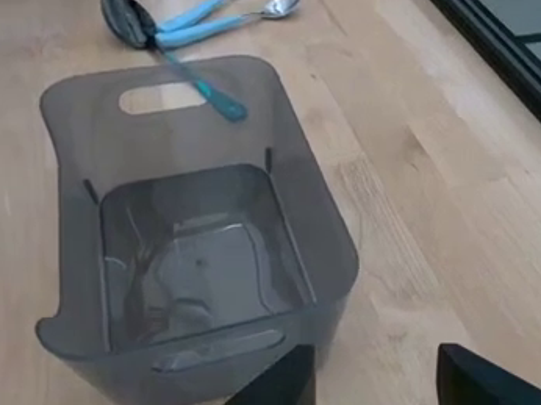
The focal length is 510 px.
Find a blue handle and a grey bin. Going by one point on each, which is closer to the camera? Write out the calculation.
Blue handle: at (172, 39), depth ≈ 45.8 cm
Grey bin: at (210, 258), depth ≈ 32.5 cm
Comparison: 32.5 < 45.8
Closer: grey bin
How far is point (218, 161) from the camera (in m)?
0.369
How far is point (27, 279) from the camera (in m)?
0.309
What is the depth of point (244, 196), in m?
0.357
